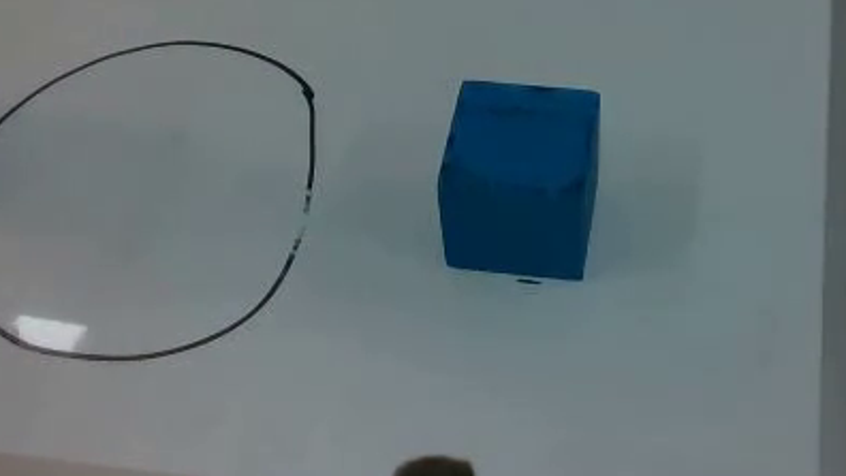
In terms of distance to the camera, between the black drawn circle at pixel [216, 45] and the blue cube at pixel [520, 163] the larger belongs to the black drawn circle.
The breadth of the blue cube at pixel [520, 163] is about 52 mm.
